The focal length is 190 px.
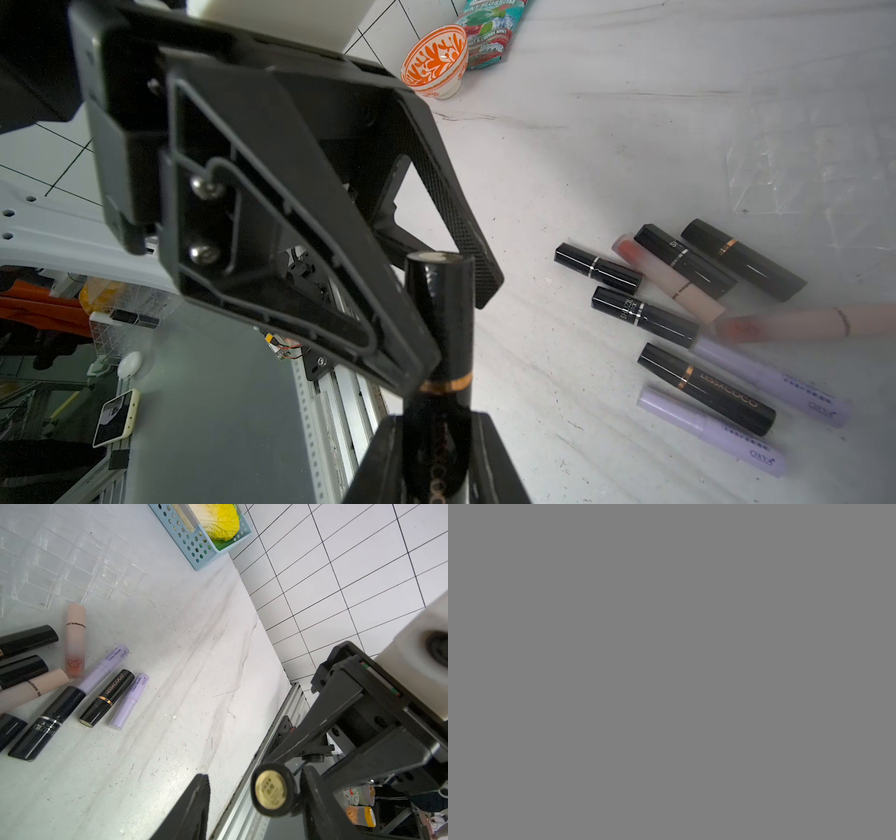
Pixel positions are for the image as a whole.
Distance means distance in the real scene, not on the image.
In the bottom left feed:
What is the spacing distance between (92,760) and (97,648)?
13.7 cm

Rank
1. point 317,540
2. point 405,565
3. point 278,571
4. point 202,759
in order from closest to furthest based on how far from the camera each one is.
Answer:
point 202,759
point 405,565
point 317,540
point 278,571

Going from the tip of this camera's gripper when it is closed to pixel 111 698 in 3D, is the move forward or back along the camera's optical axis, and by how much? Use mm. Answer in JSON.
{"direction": "forward", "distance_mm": 170}

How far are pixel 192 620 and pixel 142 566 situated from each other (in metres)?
0.13

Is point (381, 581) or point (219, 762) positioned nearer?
point (219, 762)

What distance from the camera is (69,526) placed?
304 millimetres

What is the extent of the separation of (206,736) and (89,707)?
0.20 meters

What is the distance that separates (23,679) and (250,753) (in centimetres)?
39.3

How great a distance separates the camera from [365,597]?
1.729ft

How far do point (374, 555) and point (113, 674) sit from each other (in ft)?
2.24

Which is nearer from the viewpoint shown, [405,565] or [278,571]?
[405,565]

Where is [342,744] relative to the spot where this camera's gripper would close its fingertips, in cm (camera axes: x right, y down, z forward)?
(8.1, 0.2, 4.2)

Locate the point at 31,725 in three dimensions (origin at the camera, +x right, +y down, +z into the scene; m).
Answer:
(-0.190, 0.051, 0.212)

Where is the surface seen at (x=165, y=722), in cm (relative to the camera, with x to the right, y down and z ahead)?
(-9.4, 7.8, 32.2)

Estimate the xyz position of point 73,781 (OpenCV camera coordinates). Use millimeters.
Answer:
(-166, 115, 231)

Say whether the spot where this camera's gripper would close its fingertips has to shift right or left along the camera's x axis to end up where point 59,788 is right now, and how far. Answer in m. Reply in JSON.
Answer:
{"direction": "left", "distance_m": 0.185}

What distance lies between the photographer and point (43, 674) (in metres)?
0.23

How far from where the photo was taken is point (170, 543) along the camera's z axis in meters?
0.45

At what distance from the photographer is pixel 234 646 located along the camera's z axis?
0.52 meters

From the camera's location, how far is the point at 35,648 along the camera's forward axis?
237 millimetres

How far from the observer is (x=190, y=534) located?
16.73 inches

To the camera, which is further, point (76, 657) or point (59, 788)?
point (76, 657)

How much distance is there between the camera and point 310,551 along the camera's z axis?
0.57 meters

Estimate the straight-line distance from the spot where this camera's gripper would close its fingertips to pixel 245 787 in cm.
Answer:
35.4

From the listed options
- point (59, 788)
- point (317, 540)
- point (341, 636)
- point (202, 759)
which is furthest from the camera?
point (341, 636)

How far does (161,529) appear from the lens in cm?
43.5

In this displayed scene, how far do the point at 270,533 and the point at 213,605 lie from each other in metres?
0.35
